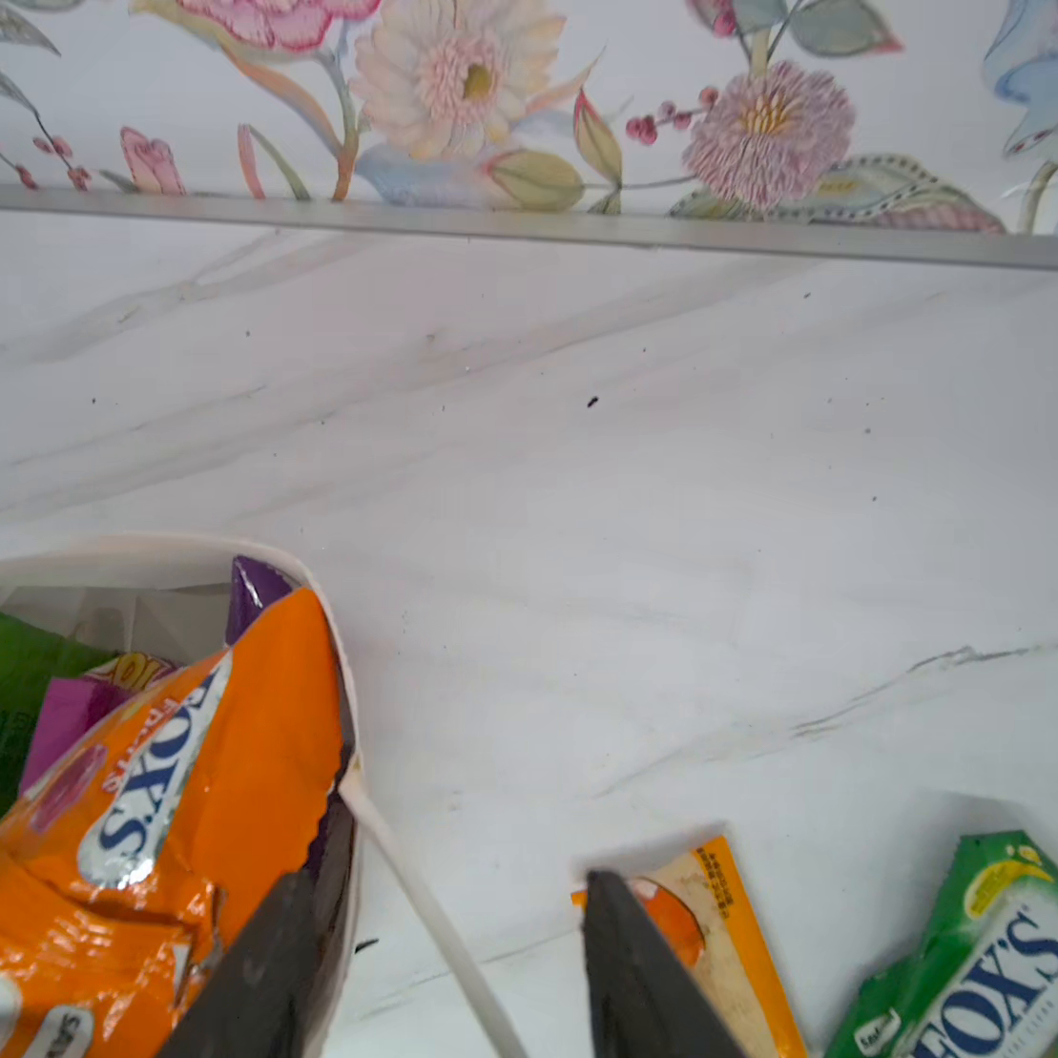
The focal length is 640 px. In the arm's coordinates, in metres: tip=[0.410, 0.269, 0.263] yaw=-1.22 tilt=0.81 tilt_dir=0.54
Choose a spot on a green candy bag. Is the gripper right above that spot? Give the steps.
Green candy bag: pixel (1022, 1035)
Where the gripper would land: (530, 812)
Error right in the picture: about 0.188 m
Error up in the picture: about -0.073 m
Picture right, in the arm's axes = (cos(yaw), sin(yaw)) = (cos(-1.22), sin(-1.22)) = (0.344, -0.939)
Picture up, in the arm's axes = (-sin(yaw), cos(yaw)) = (0.939, 0.344)
Move = error right * picture right + error up * picture up = 0.188 * (0.344, -0.939) + (-0.073) * (0.939, 0.344) = (-0.004, -0.202) m
Goal = tip + move = (0.410, 0.269) + (-0.004, -0.202) = (0.406, 0.067) m
Length of the move = sqrt((-0.004)^2 + (-0.202)^2) = 0.202 m
Lined up (within 0.02 m)? 0.202 >= 0.02, so no
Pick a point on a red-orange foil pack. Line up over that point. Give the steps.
Red-orange foil pack: pixel (10, 1011)
Where the gripper would land: (530, 812)
Error right in the picture: about -0.080 m
Error up in the picture: about -0.020 m
Picture right, in the arm's axes = (cos(yaw), sin(yaw)) = (cos(-1.22), sin(-1.22)) = (0.344, -0.939)
Picture up, in the arm's axes = (-sin(yaw), cos(yaw)) = (0.939, 0.344)
Move = error right * picture right + error up * picture up = -0.080 * (0.344, -0.939) + (-0.020) * (0.939, 0.344) = (-0.046, 0.068) m
Goal = tip + move = (0.410, 0.269) + (-0.046, 0.068) = (0.364, 0.337) m
Length of the move = sqrt((-0.046)^2 + 0.068^2) = 0.082 m
Lined up to begin with (within 0.02 m)? 0.082 >= 0.02, so no
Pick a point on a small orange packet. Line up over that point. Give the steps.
Small orange packet: pixel (691, 896)
Where the gripper would land: (530, 812)
Error right in the picture: about 0.072 m
Error up in the picture: about -0.032 m
Picture right, in the arm's axes = (cos(yaw), sin(yaw)) = (cos(-1.22), sin(-1.22)) = (0.344, -0.939)
Picture up, in the arm's axes = (-sin(yaw), cos(yaw)) = (0.939, 0.344)
Move = error right * picture right + error up * picture up = 0.072 * (0.344, -0.939) + (-0.032) * (0.939, 0.344) = (-0.005, -0.079) m
Goal = tip + move = (0.410, 0.269) + (-0.005, -0.079) = (0.405, 0.190) m
Length of the move = sqrt((-0.005)^2 + (-0.079)^2) = 0.079 m
Lined up to begin with (within 0.02 m)? 0.079 >= 0.02, so no
